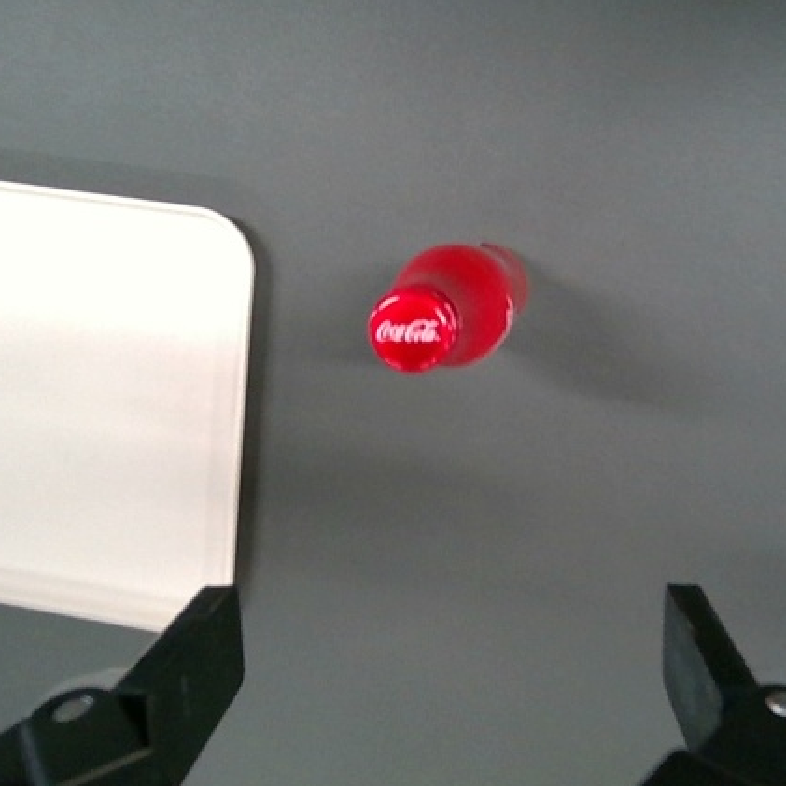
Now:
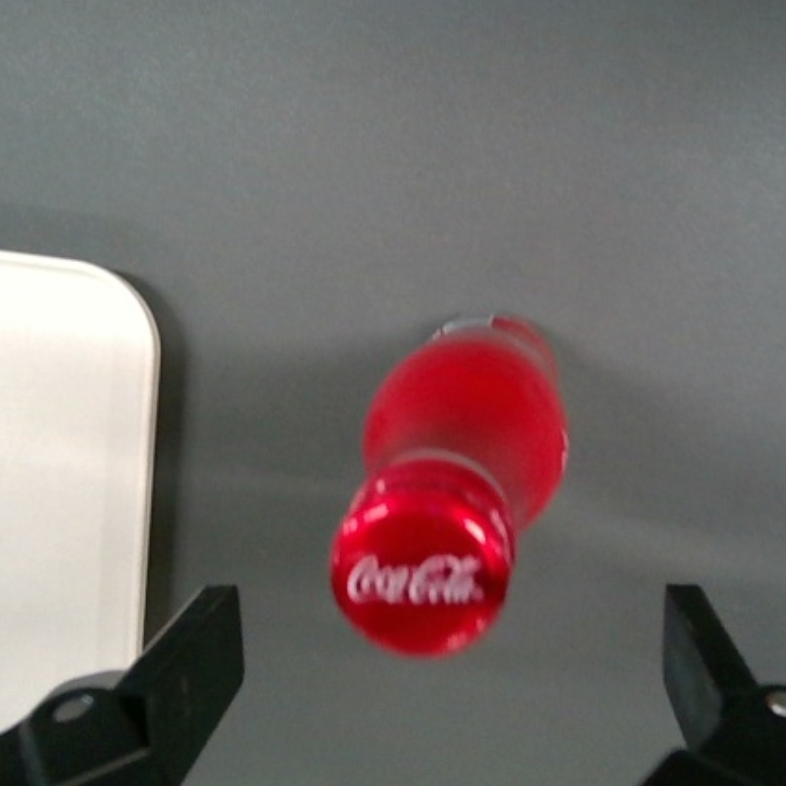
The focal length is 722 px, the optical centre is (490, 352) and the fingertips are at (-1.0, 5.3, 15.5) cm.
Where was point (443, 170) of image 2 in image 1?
[450, 142]
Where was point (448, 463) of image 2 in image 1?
[429, 286]
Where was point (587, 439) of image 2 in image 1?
[554, 334]
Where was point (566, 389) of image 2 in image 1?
[538, 298]
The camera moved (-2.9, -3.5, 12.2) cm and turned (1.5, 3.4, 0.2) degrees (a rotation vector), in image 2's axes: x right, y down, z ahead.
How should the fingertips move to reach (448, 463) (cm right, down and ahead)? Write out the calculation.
Same point in image 1: (429, 286)
Lens distortion: small
Without the rotation = (429, 286) rotated by (-1.5, -3.4, -0.2) degrees = (386, 305)
Shift in y = 305 - 463 = -158 px
Pixels from centre = 305 - 352 = -47 px
Depth = (focal length · move down - pixels from centre · move ahead) / shift = (722 · (-3.5) - (-47) · 12.2) / (-158) = (-2527 - (-573.4)) / (-158) = -1953.6 / (-158) = 12.4 cm
Right of the camera = (x - centre x) · depth / focal length = (448 - 490) · 12.4 / 722 = -0.7 cm
Down from the camera = (y - centre y) · depth / focal length = (463 - 352) · 12.4 / 722 = 1.9 cm
Offset = (right, down, depth) - fingertips = (-0.7, 1.9, 12.4) - (-1.0, 5.3, 15.5) = (0.3, -3.4, -3.1) cm
Between the fingers? no
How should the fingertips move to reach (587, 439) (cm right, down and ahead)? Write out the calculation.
Same point in image 1: (554, 334)
Lens distortion: small
Without the rotation = (554, 334) rotated by (-1.5, -3.4, -0.2) degrees = (511, 353)
Shift in y = 353 - 439 = -86 px
Pixels from centre = 353 - 352 = 1 px
Depth = (focal length · move down - pixels from centre · move ahead) / shift = (722 · (-3.5) - 1 · 12.2) / (-86) = (-2527 - 12.2) / (-86) = -2539.2 / (-86) = 29.5 cm
Right of the camera = (x - centre x) · depth / focal length = (587 - 490) · 29.5 / 722 = 4.0 cm
Down from the camera = (y - centre y) · depth / focal length = (439 - 352) · 29.5 / 722 = 3.6 cm
Offset = (right, down, depth) - fingertips = (4.0, 3.6, 29.5) - (-1.0, 5.3, 15.5) = (5.0, -1.7, 14.0) cm
Between the fingers? no
